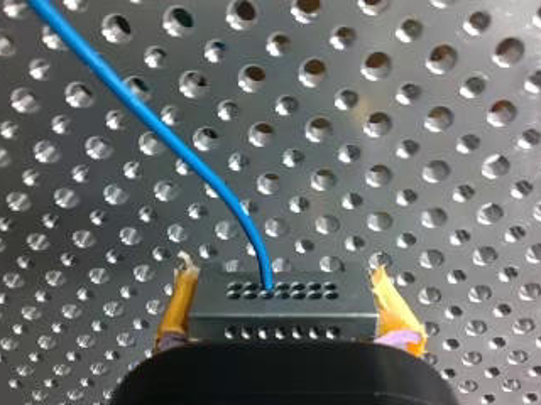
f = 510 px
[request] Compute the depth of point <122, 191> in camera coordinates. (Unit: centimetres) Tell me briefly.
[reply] Somewhere near 20.2 centimetres.
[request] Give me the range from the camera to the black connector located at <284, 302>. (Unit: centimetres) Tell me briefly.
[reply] Its depth is about 12.0 centimetres.
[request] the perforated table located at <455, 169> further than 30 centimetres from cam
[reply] no
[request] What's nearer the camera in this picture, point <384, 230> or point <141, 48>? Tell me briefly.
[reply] It looks like point <141, 48> is nearer.
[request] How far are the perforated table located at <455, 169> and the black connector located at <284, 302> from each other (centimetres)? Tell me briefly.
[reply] They're about 9.6 centimetres apart.
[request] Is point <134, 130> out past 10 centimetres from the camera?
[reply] yes
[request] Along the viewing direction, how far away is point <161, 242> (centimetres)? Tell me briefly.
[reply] The camera is 21.0 centimetres from point <161, 242>.
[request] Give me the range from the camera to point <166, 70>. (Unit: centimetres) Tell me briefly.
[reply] Roughly 17.1 centimetres.
